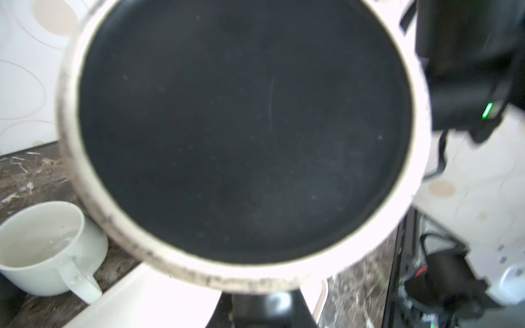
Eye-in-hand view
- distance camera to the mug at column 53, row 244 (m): 0.282
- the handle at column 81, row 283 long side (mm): 61
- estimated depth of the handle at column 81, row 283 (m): 0.217
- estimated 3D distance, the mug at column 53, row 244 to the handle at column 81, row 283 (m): 0.126
